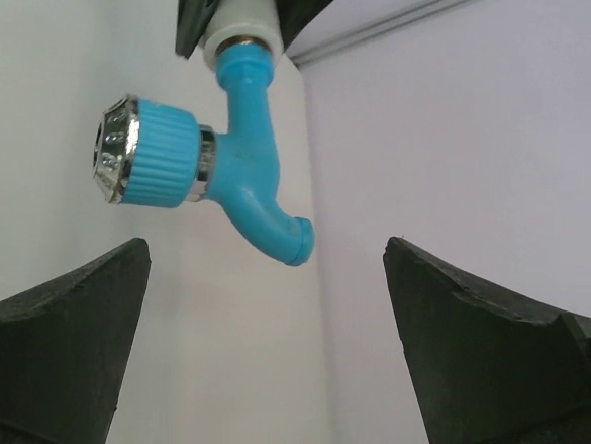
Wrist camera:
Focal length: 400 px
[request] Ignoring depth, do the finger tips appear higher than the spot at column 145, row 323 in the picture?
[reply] Yes.
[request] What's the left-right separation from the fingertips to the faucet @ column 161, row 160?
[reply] For the faucet @ column 161, row 160: 1.3 in left.
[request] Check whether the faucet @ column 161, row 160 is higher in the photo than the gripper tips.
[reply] Yes.
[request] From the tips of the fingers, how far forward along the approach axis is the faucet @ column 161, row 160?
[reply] Approximately 0.4 in.
